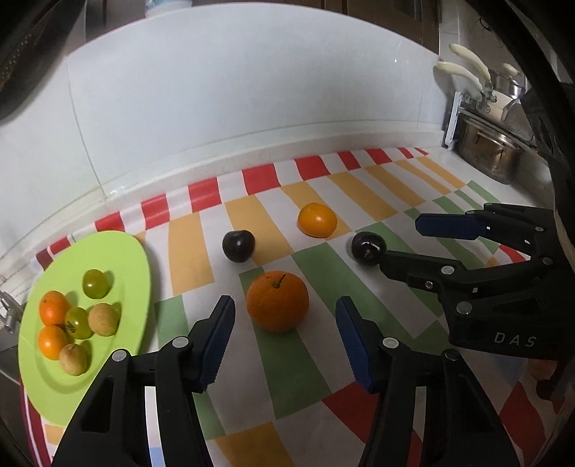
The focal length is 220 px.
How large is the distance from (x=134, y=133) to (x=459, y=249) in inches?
15.15

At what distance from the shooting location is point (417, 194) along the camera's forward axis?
0.258m

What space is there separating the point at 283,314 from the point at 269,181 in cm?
19.3

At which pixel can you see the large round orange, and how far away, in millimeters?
(277,301), 124 millimeters

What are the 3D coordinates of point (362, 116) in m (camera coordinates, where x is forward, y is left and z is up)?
(0.311, -0.130, 0.214)

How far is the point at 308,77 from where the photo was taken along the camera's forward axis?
232mm

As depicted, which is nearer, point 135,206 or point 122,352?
point 122,352

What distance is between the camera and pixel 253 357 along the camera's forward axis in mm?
128

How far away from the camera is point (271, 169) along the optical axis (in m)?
0.277

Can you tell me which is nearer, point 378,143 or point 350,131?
point 350,131

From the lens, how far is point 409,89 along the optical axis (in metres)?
0.302

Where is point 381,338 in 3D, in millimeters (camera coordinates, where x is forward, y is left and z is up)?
(78, -39, -38)

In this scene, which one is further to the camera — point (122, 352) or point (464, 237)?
point (464, 237)

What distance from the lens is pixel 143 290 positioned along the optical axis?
0.144m

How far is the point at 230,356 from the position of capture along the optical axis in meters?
0.128

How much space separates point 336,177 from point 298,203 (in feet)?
0.273

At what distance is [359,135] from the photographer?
1.031 ft

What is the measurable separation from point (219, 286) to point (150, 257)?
0.089 meters
